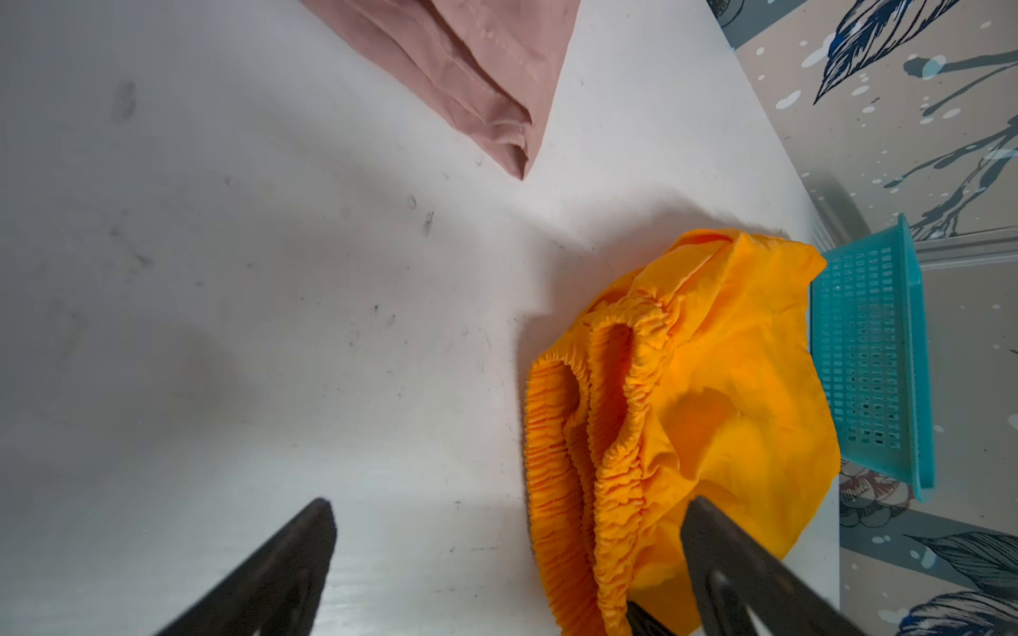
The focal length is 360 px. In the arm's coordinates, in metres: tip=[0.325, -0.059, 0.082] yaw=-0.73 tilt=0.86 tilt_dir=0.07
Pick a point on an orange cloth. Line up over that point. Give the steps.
Orange cloth: pixel (644, 391)
Spot straight below the gripper: (394, 456)
Gap right in the picture: about 0.095 m
Gap up in the picture: about 0.023 m
Picture right, in the arm's axes = (cos(yaw), sin(yaw)) = (cos(-0.73), sin(-0.73)) = (0.745, -0.667)
Picture up, in the arm's axes = (-sin(yaw), cos(yaw)) = (0.667, 0.745)
Move = gap right * picture right + gap up * picture up = 0.095 * (0.745, -0.667) + 0.023 * (0.667, 0.745) = (0.086, -0.046) m
New position = tip + move = (0.325, -0.059) + (0.086, -0.046) = (0.411, -0.105) m
Distance to move = sqrt(0.086^2 + (-0.046)^2) = 0.098 m
Already lined up (within 0.02 m)? 0.098 >= 0.02, so no
